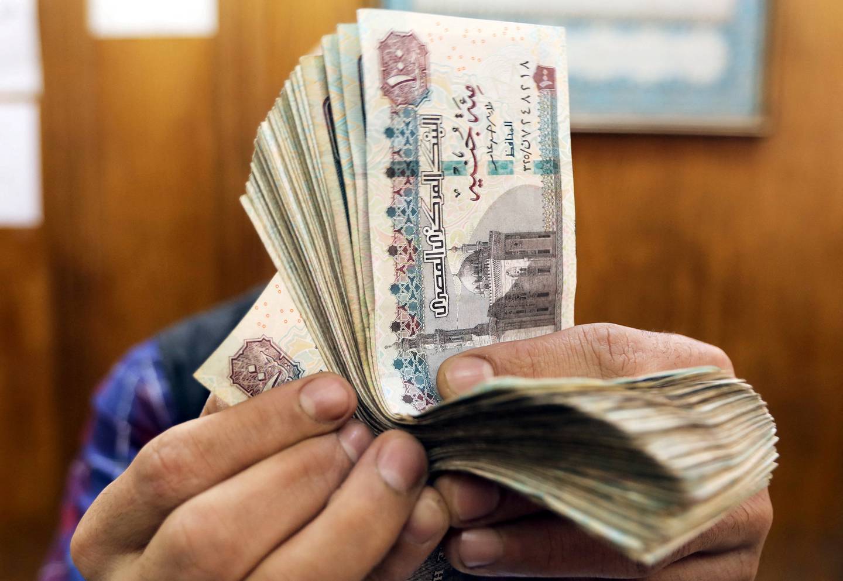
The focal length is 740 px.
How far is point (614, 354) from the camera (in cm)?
24.4
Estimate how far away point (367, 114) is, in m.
0.239
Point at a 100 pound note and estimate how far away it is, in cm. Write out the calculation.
Position in the image: (463, 189)
Edges: (436, 401), (469, 20)
Apparent span = √((469 - 436)² + (401 - 20)²) = 382 px
Real span ≈ 13.0 cm
Distance from the camera = focal length × real span / apparent span = 740 × 13.0 / 382 = 25.2 cm
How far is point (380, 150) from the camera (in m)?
0.240
